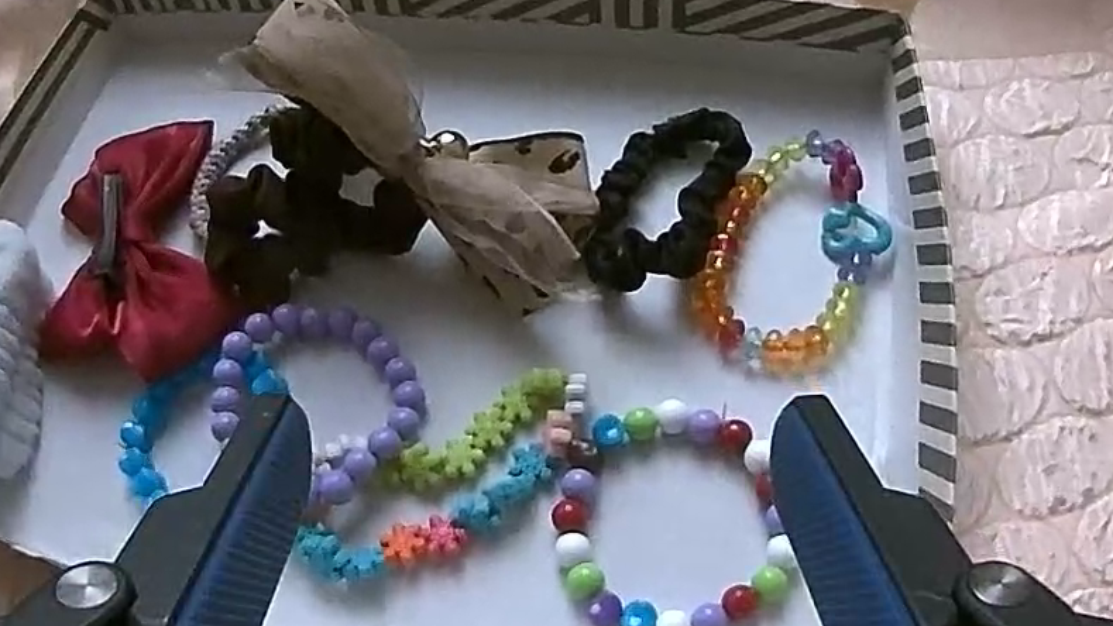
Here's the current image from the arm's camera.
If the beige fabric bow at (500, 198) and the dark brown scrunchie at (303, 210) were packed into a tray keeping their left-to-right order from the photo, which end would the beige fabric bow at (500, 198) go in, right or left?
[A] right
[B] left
[A] right

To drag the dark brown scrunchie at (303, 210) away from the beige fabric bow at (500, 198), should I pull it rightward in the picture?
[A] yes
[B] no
[B] no

